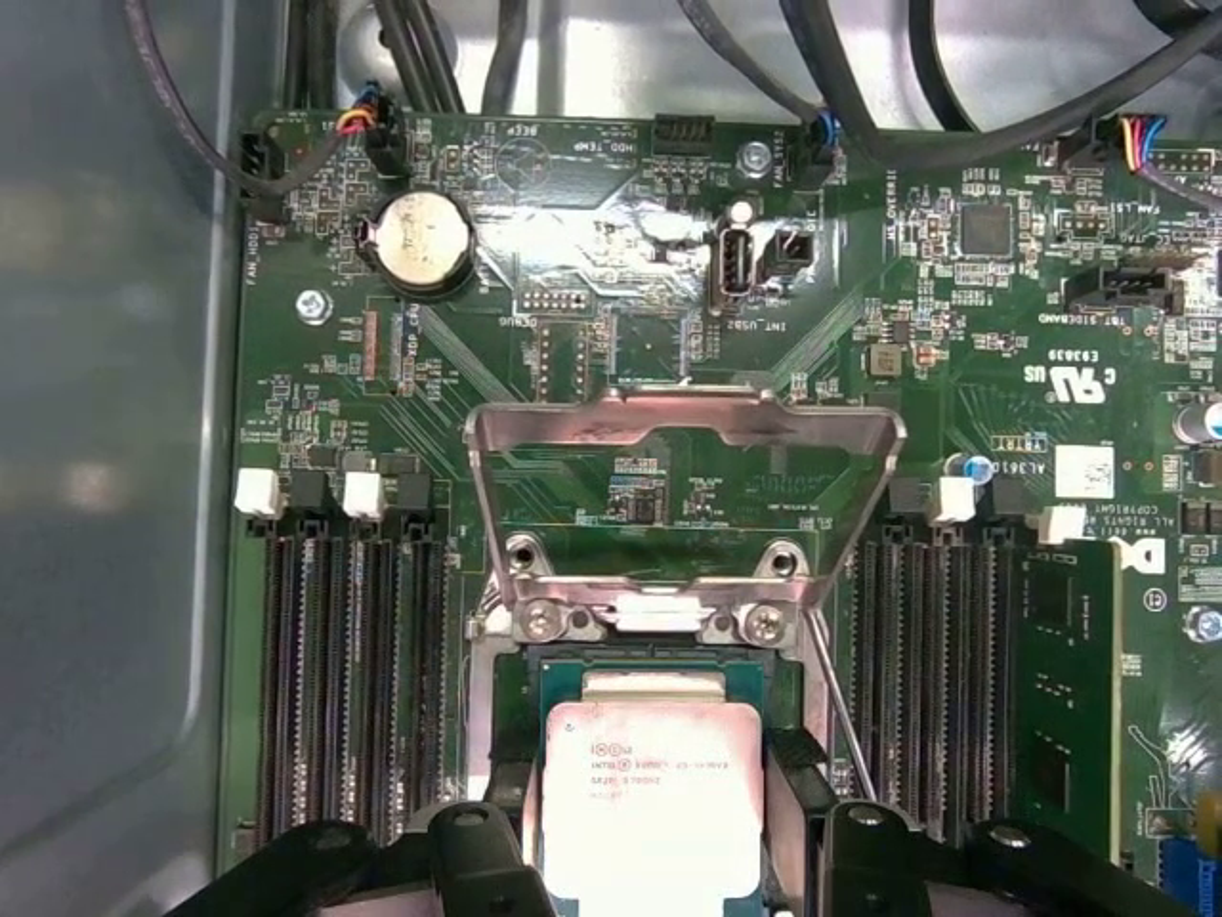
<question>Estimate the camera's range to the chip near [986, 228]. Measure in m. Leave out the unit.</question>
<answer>0.167</answer>
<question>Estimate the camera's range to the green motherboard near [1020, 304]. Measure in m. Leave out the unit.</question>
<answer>0.167</answer>
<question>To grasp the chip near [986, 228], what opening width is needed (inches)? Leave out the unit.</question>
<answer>0.4</answer>
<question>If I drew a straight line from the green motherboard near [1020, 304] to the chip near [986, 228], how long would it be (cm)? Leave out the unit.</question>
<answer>1.9</answer>
